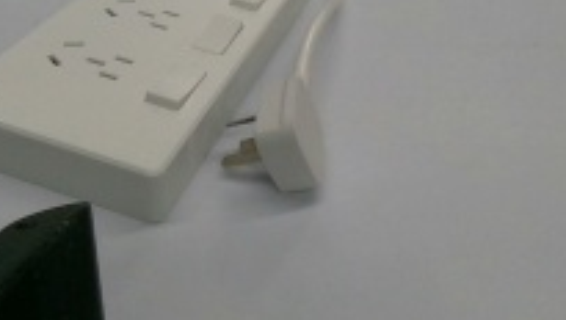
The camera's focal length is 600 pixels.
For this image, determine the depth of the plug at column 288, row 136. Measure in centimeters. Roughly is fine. 22 cm
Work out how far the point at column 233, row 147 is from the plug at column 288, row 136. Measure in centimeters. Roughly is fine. 5 cm
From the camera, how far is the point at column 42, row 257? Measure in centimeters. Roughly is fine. 8 cm
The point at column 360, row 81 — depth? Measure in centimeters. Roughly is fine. 31 cm
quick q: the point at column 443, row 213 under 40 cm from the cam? yes
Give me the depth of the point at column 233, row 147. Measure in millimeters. 257 mm
